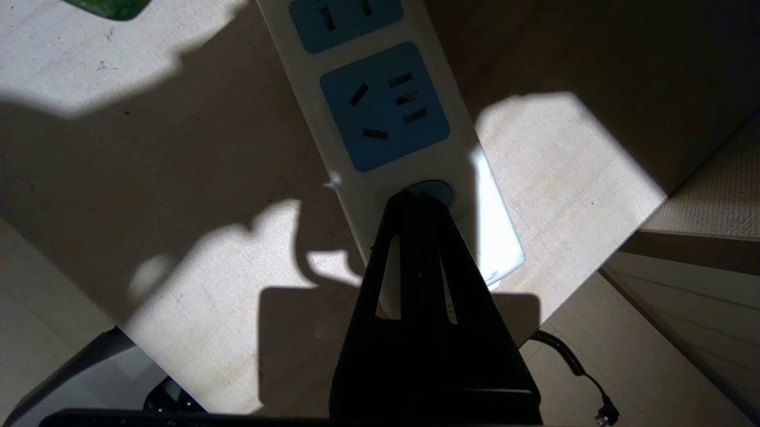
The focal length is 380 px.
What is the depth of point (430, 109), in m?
0.122
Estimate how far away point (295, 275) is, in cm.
17.4
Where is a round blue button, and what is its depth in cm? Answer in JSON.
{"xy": [437, 190], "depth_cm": 12.6}
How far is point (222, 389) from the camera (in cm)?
17.2
